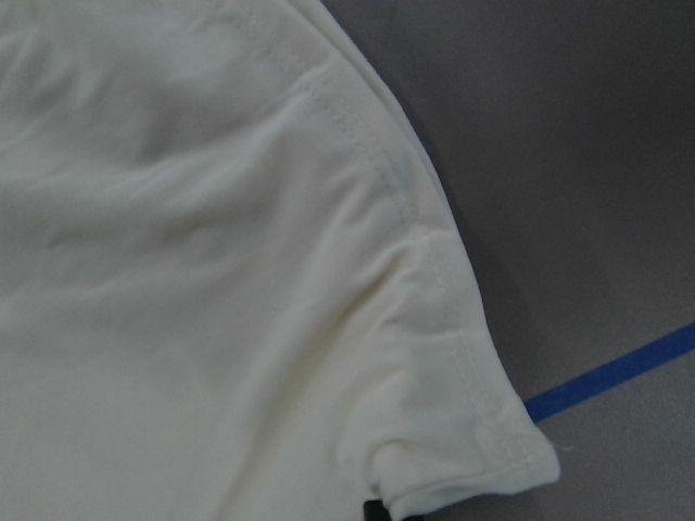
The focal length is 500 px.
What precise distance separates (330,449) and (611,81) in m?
0.17

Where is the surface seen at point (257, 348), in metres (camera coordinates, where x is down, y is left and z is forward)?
(0.035, 0.036, 0.197)

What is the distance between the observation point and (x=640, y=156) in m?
0.19

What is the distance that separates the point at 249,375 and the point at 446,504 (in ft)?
0.28

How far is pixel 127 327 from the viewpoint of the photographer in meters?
0.20

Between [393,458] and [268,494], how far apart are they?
0.06m

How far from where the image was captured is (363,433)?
0.562ft

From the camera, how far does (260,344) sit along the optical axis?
19.8 centimetres

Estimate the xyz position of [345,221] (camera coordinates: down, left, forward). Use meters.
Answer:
(-0.014, 0.001, 0.191)

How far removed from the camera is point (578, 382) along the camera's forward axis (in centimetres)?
19.8

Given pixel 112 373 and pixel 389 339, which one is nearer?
pixel 389 339

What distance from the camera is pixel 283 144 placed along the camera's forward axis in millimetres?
187

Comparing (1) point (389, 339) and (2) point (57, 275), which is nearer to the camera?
(1) point (389, 339)

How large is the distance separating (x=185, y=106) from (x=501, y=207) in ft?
0.41

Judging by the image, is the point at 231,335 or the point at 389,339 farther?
the point at 231,335

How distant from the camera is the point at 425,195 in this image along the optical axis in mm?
189

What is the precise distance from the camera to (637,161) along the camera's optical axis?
0.19 m

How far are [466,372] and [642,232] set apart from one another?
0.289ft

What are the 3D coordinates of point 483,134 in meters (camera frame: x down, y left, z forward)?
(-0.047, -0.051, 0.190)

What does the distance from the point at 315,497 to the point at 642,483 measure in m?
0.13

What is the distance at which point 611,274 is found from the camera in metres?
0.19
